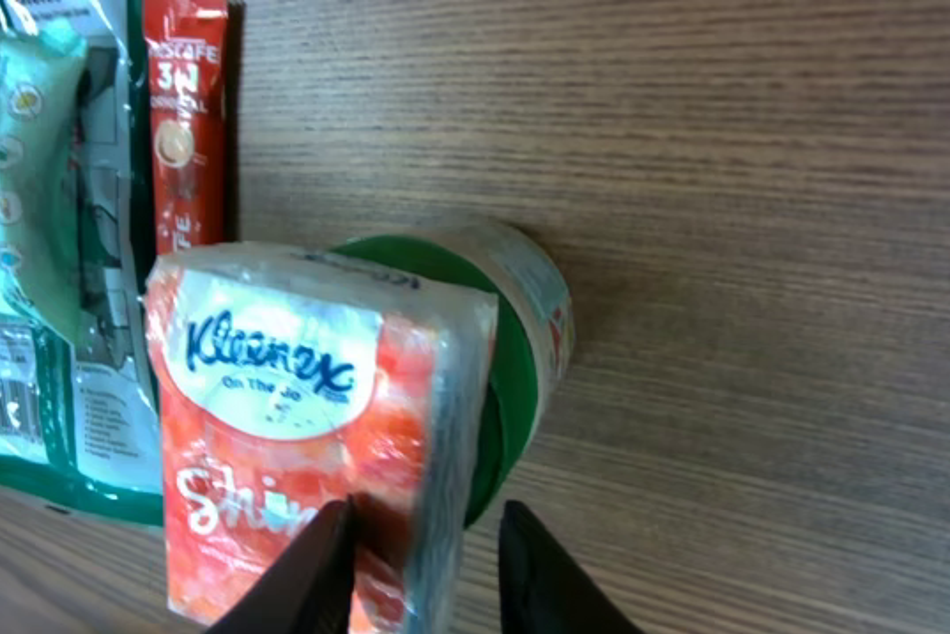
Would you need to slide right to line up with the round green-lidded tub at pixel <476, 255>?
yes
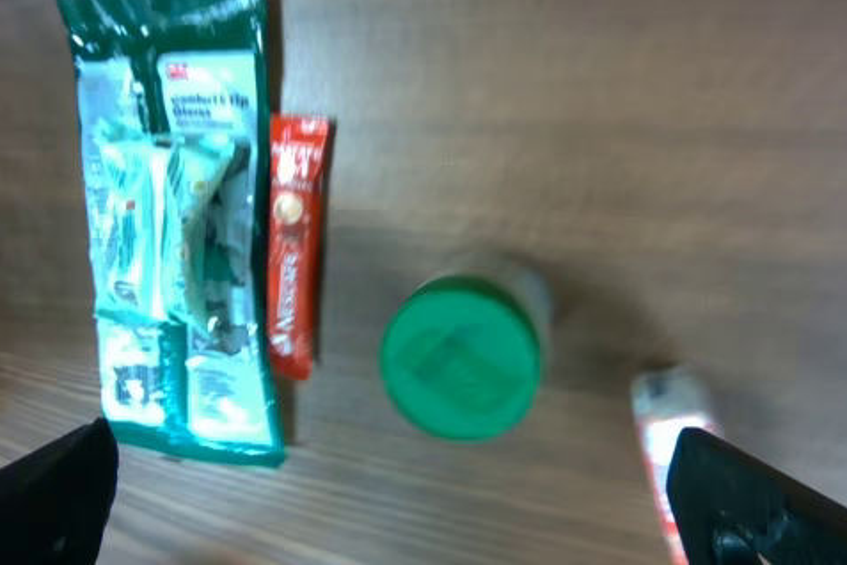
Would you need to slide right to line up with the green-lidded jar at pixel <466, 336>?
yes
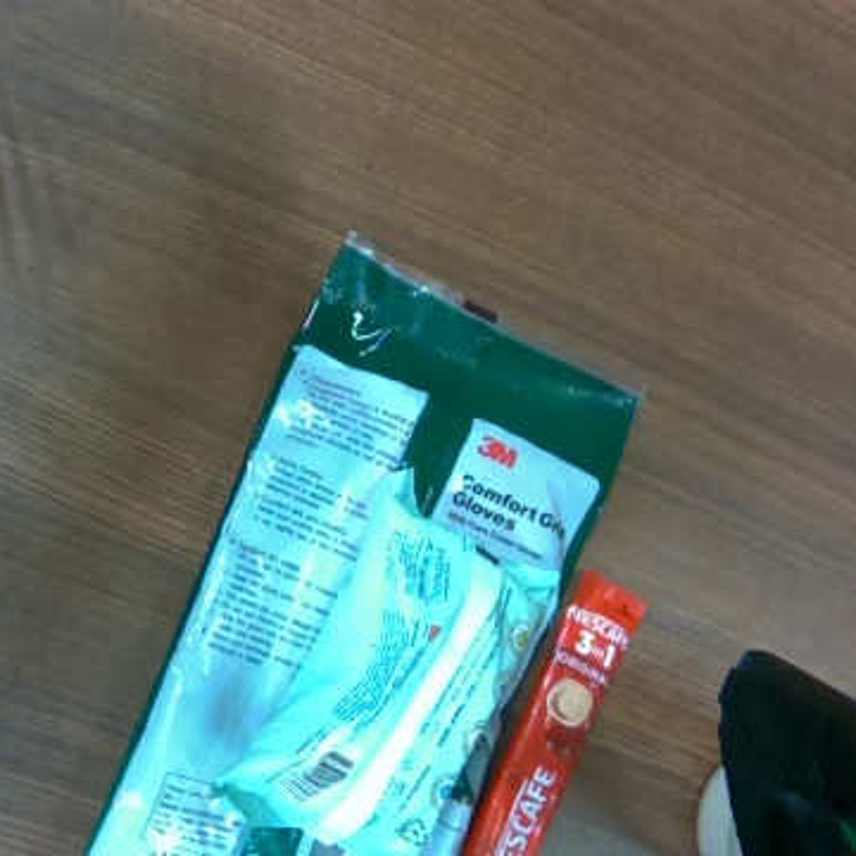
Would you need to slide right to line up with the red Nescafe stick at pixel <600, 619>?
yes
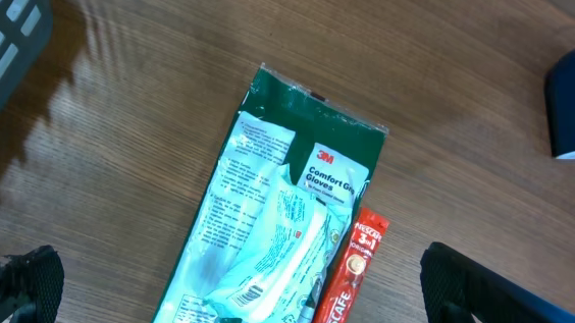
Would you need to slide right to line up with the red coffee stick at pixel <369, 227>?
yes
